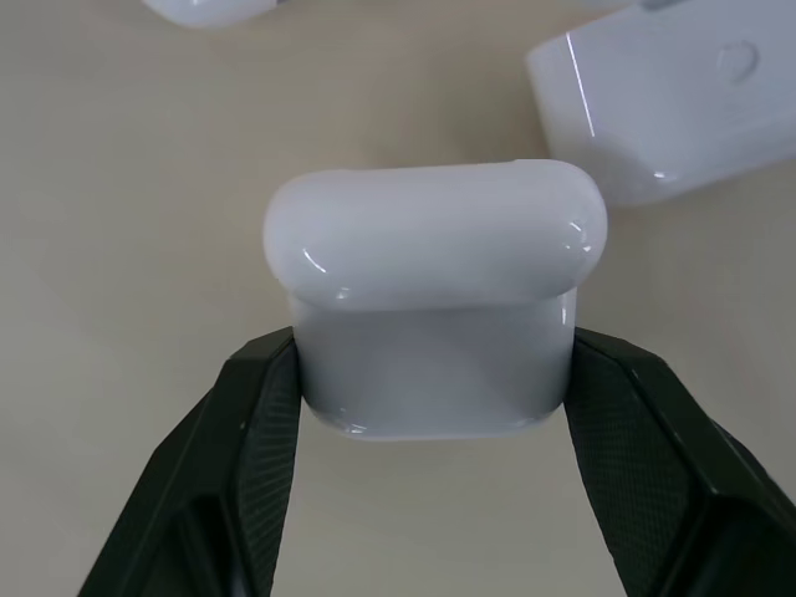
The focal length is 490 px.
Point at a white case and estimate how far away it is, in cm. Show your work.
Pixel: (435, 310)
Opposite edges: (293, 310), (576, 294)
Apparent size = √((576 − 293)² + (310 − 294)²) = 283 px
Physical size ≈ 4.7 cm
Depth = focal length × physical size / apparent size = 490 × 4.7 / 283 = 8.1 cm
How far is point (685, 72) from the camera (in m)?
0.078
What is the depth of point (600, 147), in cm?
8.5
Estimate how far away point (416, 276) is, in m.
0.071
